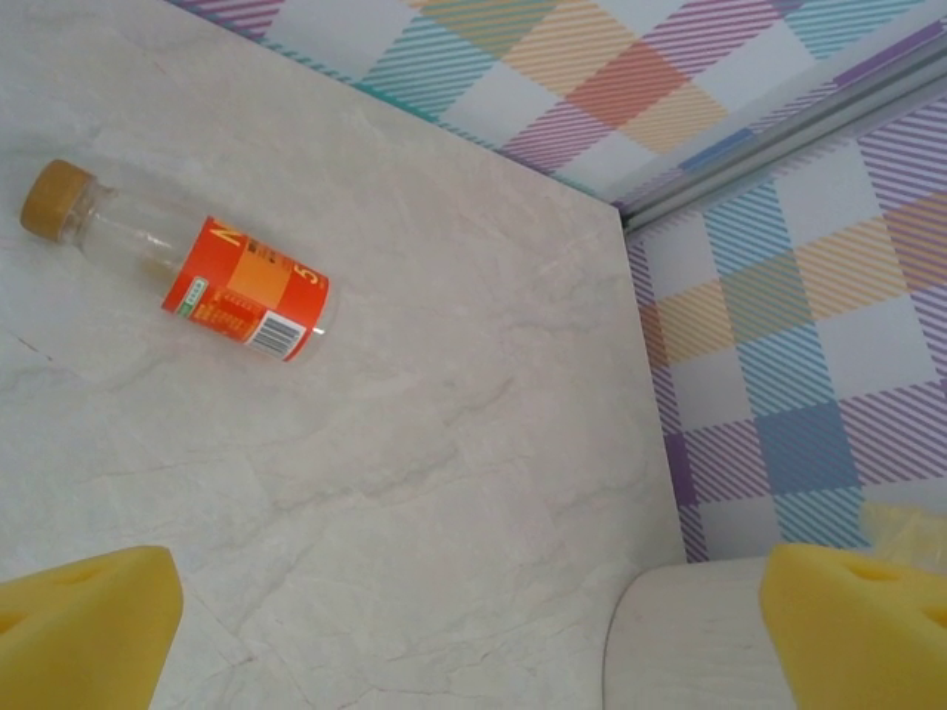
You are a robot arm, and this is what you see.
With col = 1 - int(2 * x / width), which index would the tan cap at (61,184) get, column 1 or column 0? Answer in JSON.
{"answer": "column 1"}
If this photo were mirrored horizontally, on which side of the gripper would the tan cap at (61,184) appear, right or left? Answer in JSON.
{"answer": "right"}
